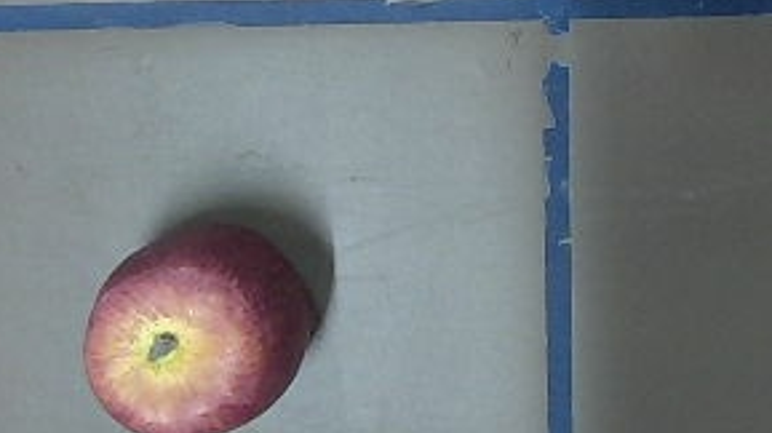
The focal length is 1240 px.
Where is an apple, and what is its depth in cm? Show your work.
Pixel: (204, 324)
Endpoints: (100, 398), (291, 270)
Apparent span = √((291 - 100)² + (398 - 270)²) = 230 px
True span ≈ 8.0 cm
Depth = focal length · true span / apparent span = 1240 · 8.0 / 230 = 43.1 cm
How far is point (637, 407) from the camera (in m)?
0.492
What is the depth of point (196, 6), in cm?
47.2
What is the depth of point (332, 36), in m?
0.472
